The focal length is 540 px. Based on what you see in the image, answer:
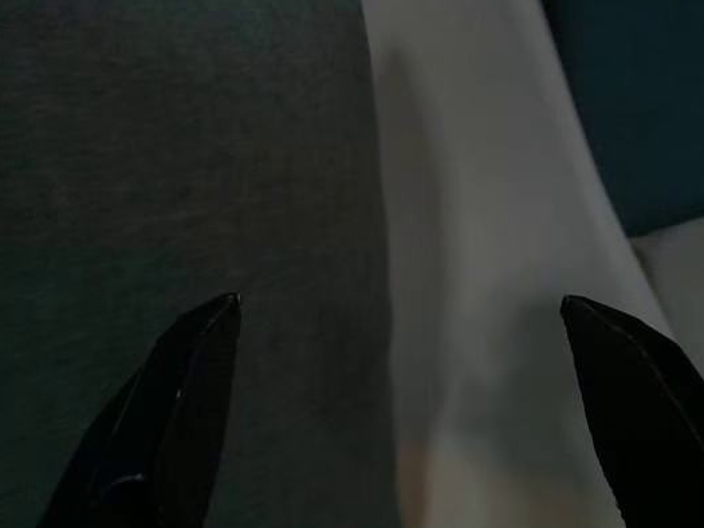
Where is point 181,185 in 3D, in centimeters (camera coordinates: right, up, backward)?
(-5.0, 2.3, -15.8)

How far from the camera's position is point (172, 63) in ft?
0.56

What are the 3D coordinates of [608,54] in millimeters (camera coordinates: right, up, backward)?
(189, 155, -389)

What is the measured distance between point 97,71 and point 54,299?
59 mm

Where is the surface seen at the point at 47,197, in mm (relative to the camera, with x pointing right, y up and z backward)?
(-75, 16, -134)

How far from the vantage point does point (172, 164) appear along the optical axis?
0.15 meters

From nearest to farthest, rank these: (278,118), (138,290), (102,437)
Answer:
(102,437), (138,290), (278,118)

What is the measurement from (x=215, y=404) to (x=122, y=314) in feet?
0.18

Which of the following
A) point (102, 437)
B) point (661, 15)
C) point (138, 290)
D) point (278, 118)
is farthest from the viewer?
point (661, 15)

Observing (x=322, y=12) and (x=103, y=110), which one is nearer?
(x=103, y=110)

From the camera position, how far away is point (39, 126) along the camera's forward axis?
130 mm

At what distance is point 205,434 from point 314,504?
0.12m

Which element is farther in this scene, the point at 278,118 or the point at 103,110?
the point at 278,118

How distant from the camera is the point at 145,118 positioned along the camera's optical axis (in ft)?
0.48

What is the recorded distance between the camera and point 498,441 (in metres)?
0.39

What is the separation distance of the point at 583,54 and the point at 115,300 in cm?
38.2

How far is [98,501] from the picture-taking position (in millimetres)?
65

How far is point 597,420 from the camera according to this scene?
9.8cm

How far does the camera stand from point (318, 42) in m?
0.21

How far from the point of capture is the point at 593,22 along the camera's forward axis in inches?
14.72
